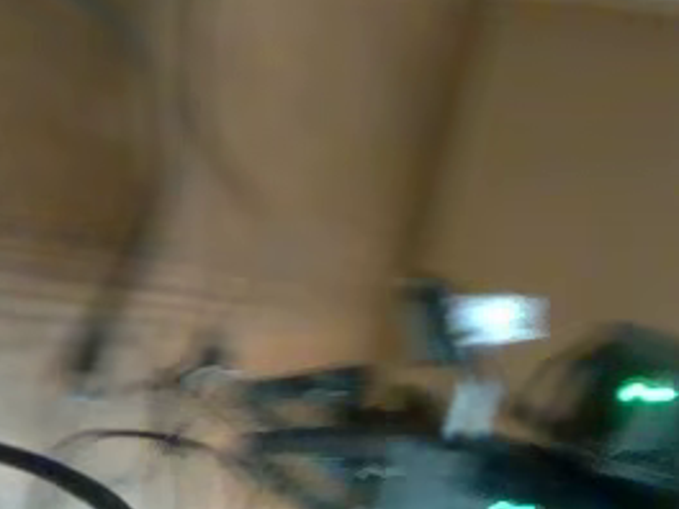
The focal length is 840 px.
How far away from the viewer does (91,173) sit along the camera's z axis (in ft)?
1.264

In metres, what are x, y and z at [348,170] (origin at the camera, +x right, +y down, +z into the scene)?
(0.004, -0.069, 0.728)

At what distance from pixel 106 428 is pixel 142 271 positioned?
0.305ft

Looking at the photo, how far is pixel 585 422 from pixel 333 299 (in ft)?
1.263

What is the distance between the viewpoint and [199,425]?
577 mm

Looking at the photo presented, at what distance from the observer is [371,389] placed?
48.0 cm

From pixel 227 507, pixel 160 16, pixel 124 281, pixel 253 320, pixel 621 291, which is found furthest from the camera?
pixel 621 291

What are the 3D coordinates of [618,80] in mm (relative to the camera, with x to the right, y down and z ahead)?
(304, -191, 1030)

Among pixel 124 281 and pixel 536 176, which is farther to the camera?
pixel 536 176

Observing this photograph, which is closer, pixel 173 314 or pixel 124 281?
pixel 124 281

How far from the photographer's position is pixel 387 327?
1011mm

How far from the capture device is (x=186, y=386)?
54.2 centimetres

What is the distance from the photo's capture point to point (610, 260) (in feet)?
3.339

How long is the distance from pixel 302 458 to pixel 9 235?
6.79 inches

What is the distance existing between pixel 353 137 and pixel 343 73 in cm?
7.3

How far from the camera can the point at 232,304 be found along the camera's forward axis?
57.7 cm

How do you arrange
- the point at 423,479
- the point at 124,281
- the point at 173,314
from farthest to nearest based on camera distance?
the point at 173,314 → the point at 124,281 → the point at 423,479

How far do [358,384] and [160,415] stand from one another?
13.2 centimetres

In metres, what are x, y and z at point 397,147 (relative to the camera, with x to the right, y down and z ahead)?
(0.051, -0.102, 0.848)

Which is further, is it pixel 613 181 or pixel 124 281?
pixel 613 181

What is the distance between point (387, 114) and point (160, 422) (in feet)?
1.261

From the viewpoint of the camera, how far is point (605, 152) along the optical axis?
1.027 meters

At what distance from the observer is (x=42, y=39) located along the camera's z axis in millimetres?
332
